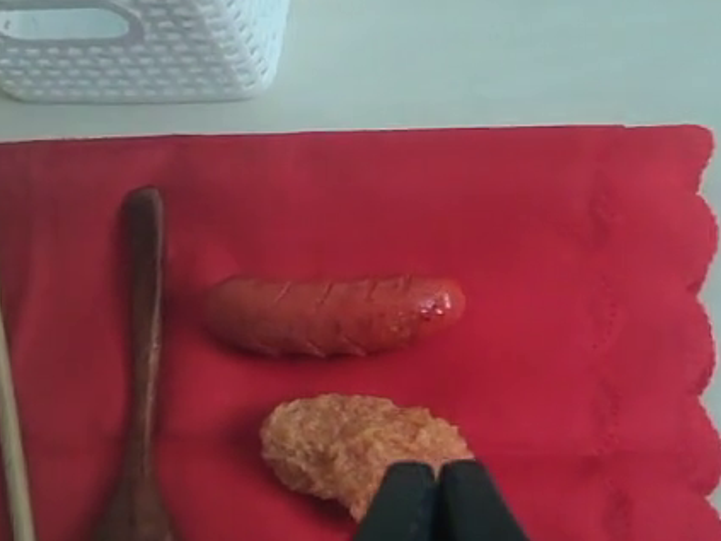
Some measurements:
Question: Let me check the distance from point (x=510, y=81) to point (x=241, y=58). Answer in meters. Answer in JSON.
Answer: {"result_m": 0.111}

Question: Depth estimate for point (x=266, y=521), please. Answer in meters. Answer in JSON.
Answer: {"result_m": 0.295}

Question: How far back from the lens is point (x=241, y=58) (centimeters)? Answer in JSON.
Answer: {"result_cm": 34.9}

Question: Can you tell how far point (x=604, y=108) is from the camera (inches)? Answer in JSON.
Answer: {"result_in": 13.3}

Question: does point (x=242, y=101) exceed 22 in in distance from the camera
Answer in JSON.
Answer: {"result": false}

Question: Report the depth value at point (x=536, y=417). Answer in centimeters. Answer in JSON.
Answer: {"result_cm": 29.0}

